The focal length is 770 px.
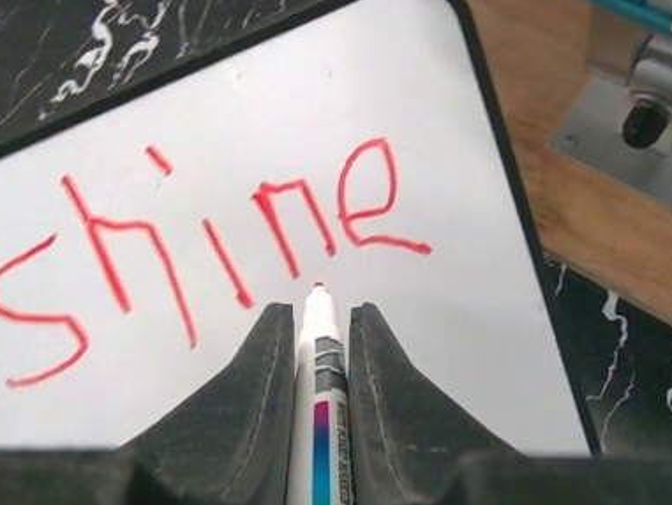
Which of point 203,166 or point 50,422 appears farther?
point 50,422

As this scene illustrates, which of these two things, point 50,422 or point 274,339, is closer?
point 274,339

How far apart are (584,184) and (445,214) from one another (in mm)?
220

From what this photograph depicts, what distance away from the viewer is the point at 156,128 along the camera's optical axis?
261 millimetres

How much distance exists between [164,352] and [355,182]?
99mm

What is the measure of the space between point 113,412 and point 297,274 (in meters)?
0.092

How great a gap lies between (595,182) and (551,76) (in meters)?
0.084

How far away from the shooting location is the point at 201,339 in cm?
29.8

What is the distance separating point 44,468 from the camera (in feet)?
0.110

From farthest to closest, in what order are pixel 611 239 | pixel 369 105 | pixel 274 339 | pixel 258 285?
pixel 611 239 > pixel 258 285 > pixel 369 105 > pixel 274 339

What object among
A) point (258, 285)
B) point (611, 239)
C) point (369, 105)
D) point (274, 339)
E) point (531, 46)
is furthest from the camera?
point (531, 46)

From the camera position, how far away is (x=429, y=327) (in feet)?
1.021

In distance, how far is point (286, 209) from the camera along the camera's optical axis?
281mm

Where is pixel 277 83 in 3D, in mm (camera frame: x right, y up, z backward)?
(-20, 58, -262)

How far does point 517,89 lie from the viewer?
0.513m

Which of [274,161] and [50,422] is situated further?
[50,422]

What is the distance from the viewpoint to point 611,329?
451 millimetres

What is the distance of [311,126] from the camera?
0.270m

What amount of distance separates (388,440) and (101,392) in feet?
0.792

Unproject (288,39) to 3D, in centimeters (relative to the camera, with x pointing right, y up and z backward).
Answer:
(-1.6, 7.2, -25.7)

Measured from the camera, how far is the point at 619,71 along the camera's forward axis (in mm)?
436

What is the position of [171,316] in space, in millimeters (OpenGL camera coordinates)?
(-62, -24, -292)

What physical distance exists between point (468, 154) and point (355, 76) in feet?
0.171
